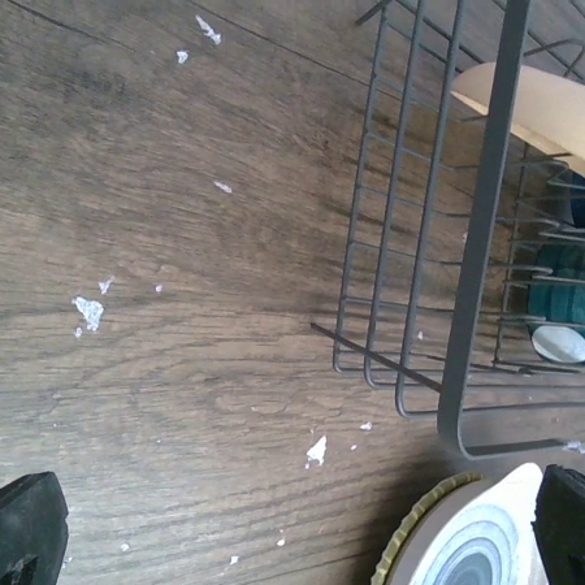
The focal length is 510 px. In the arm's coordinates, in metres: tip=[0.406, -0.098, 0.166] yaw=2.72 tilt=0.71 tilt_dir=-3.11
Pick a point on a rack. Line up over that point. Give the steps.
Rack: at (449, 233)
Spot straight below the gripper: (74, 357)
Error right in the picture ≈ 0.258 m
Error up in the picture ≈ 0.053 m
Picture right, in the arm's axes = (cos(yaw), sin(yaw)) = (cos(2.72), sin(2.72)) = (-0.912, 0.409)
Picture up, in the arm's axes = (-sin(yaw), cos(yaw)) = (-0.409, -0.912)
Move = error right × picture right + error up × picture up = 0.258 × (-0.912, 0.409) + 0.053 × (-0.409, -0.912) = (-0.257, 0.057) m
New position = tip + move = (0.406, -0.098) + (-0.257, 0.057) = (0.149, -0.041) m
Distance to move = √((-0.257)² + 0.057²) = 0.263 m
Lined up to begin with (within 0.02 m)? 0.263 ≥ 0.02, so no
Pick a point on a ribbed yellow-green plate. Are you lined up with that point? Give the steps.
Ribbed yellow-green plate: at (430, 499)
Spot straight below the gripper: (74, 357)
Error right in the picture ≈ 0.221 m
Error up in the picture ≈ -0.130 m
Picture right, in the arm's axes = (cos(yaw), sin(yaw)) = (cos(2.72), sin(2.72)) = (-0.912, 0.409)
Picture up, in the arm's axes = (-sin(yaw), cos(yaw)) = (-0.409, -0.912)
Move = error right × picture right + error up × picture up = 0.221 × (-0.912, 0.409) + (-0.130) × (-0.409, -0.912) = (-0.148, 0.209) m
New position = tip + move = (0.406, -0.098) + (-0.148, 0.209) = (0.258, 0.111) m
Distance to move = √((-0.148)² + 0.209²) = 0.256 m
Lined up (within 0.02 m)? 0.256 ≥ 0.02, so no
